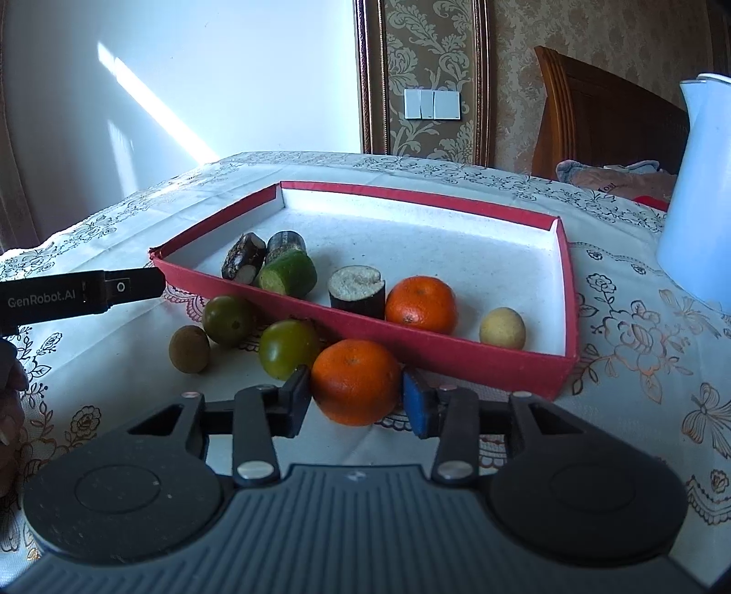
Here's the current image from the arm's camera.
> Is it the round orange tangerine at (355,381) or the red cardboard tray at (456,356) that's closer to the camera?
the round orange tangerine
> What is the Euclidean distance between the green fruit at (288,348) and the round orange tangerine at (355,381) in cm?
about 5.9 cm
> What depth would a depth sensor at the camera report for the green fruit at (288,348) in cm?
about 17.3 cm
